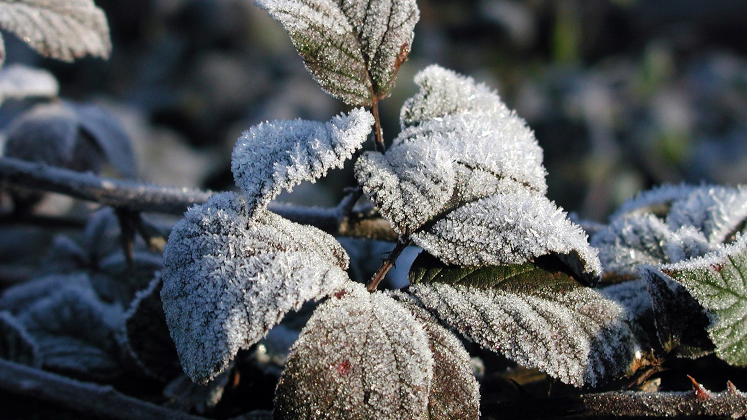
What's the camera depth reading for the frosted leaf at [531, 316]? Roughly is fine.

17 centimeters from the camera.

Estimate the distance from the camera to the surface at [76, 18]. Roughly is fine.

The surface at [76, 18] sits about 24 centimeters away.

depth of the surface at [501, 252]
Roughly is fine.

Estimated at 17 centimeters.

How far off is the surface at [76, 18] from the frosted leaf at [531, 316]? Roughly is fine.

Looks like 14 centimeters.

